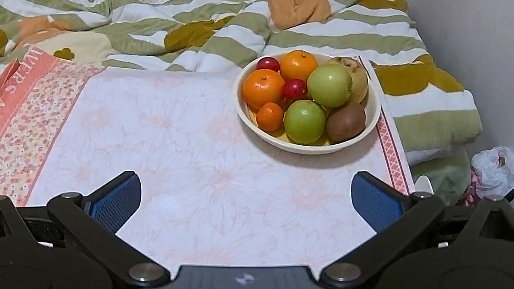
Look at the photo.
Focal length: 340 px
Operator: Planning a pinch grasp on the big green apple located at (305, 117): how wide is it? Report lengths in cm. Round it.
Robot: 5 centimetres
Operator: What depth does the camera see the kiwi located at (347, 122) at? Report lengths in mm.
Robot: 382 millimetres
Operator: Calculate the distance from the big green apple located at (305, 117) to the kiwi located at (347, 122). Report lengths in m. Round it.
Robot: 0.05 metres
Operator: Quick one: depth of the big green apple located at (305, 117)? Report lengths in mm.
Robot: 396 millimetres
